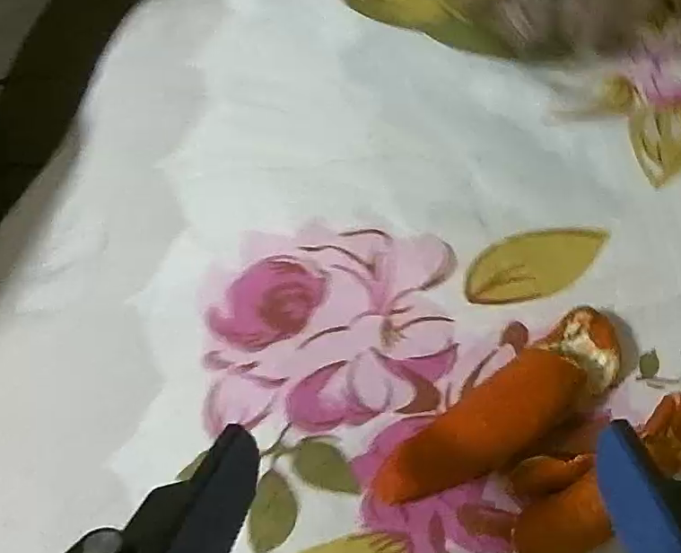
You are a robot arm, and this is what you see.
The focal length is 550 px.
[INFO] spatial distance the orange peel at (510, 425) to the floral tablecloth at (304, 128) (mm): 137
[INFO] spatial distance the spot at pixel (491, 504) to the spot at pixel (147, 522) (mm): 105
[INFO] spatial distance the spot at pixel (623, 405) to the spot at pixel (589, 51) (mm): 150
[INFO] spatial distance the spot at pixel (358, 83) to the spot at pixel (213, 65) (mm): 76
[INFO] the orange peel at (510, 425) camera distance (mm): 140
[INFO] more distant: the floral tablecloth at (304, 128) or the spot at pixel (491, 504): floral tablecloth at (304, 128)
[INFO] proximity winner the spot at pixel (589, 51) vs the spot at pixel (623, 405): spot at pixel (623, 405)
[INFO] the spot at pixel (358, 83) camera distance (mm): 217
